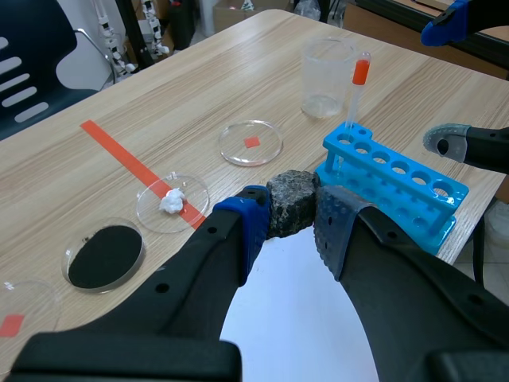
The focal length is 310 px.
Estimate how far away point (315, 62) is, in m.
0.410
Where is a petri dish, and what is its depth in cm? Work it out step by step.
Location: (251, 142)
Opposite edges: (219, 143), (281, 143)
Size in pixels = 281 − 219 = 62 px
Actual size ≈ 8.9 cm
Distance from the camera = focal length × actual size / size in pixels = 310 × 8.9 / 62 = 44.5 cm
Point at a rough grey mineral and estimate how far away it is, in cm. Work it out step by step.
Location: (292, 190)
Opposite edges: (292, 170), (293, 233)
Size in pixels = √((293 − 292)² + (233 − 170)²) = 63 px
Actual size ≈ 3.0 cm
Distance from the camera = focal length × actual size / size in pixels = 310 × 3.0 / 63 = 14.8 cm
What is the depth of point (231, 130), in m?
0.470
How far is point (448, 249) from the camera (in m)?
0.334
